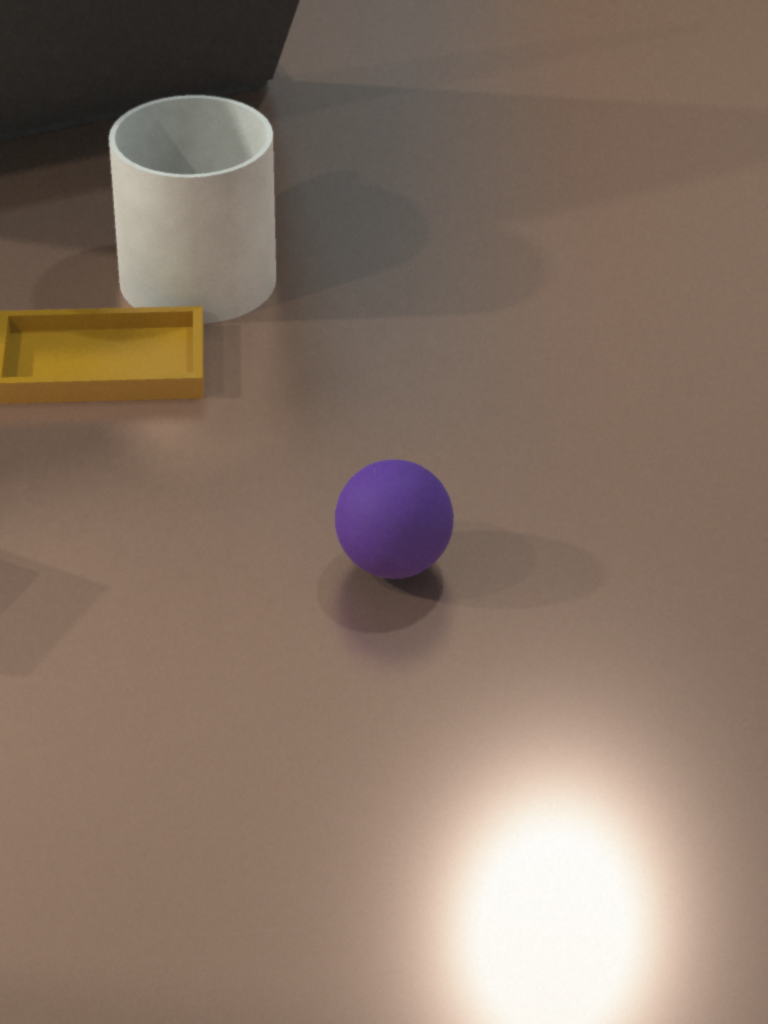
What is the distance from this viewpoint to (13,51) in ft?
4.42

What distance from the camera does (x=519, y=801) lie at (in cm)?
100.5

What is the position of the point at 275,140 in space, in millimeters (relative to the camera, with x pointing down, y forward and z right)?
(-230, 1443, -67)

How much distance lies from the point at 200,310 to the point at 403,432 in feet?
0.47

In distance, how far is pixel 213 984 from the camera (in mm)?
926

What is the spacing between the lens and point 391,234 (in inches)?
53.54

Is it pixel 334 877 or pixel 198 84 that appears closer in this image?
pixel 334 877

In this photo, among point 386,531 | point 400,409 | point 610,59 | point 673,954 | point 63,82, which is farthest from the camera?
point 610,59

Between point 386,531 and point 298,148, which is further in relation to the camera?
point 298,148

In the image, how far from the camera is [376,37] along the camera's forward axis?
1550 mm

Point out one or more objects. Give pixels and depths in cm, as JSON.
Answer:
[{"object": "tray", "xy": [101, 354], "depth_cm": 125.7}, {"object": "ball", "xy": [394, 519], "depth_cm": 108.1}]

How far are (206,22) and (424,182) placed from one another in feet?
0.53

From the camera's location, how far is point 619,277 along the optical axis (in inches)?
52.23

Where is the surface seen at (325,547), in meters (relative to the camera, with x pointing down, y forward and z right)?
(0.017, 1.137, -0.029)

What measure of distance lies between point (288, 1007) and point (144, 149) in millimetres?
561

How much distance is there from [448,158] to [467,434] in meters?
0.28

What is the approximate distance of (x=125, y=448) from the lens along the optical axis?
3.929 feet

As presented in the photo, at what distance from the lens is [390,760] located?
102.4 cm
